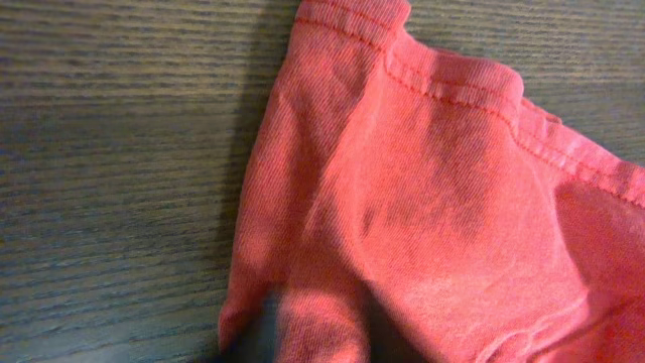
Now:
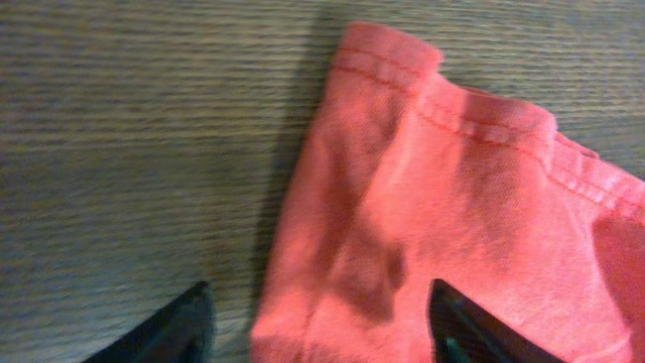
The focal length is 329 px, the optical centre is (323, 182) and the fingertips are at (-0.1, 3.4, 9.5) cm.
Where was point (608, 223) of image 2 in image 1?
[569, 187]
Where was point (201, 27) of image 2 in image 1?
out of view
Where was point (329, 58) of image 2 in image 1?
[291, 13]
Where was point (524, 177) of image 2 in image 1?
[493, 139]
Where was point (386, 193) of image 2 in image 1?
[354, 154]
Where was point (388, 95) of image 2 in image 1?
[354, 49]
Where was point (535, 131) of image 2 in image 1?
[504, 91]
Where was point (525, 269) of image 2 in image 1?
[493, 232]
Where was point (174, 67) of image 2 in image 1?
[118, 15]
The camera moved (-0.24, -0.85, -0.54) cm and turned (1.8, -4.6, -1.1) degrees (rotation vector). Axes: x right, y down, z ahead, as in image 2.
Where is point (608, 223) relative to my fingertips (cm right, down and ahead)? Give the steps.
Match in image 1: (569, 187)
Lens distortion: small
Corrected for the turn = (569, 187) rotated by (-1.8, 4.6, 1.1) degrees = (613, 203)
Parallax in y = 203 - 223 = -20 px
Pixels from centre = 203 - 182 = 21 px
Depth = (focal length × move down - pixels from centre × move ahead) / parallax = (329 × (-0.85) - 21 × (-0.54)) / (-20) = (-279.65 - (-11.34)) / (-20) = -268.31 / (-20) = 13.4 cm
Right of the camera ≈ 11.8 cm
Down from the camera ≈ 1.7 cm
From the fingertips = (right, down, depth) - fingertips = (11.8, 1.7, 13.4) - (-0.1, 3.4, 9.5) = (11.9, -1.7, 3.9) cm
Between the fingers? no
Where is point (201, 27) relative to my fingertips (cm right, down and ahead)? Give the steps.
Match in image 1: out of view, so can't triangulate
Estimated depth ≈ 10.0 cm
Right of the camera = (x - centre x) × depth / focal length = (201 - 323) × 10.0 / 329 = -3.7 cm
Down from the camera = (y - centre y) × depth / focal length = (27 - 182) × 10.0 / 329 = -4.7 cm
From the fingertips = (right, down, depth) - fingertips = (-3.7, -4.7, 10.0) - (-0.1, 3.4, 9.5) = (-3.6, -8.1, 0.5) cm
Between the fingers? no
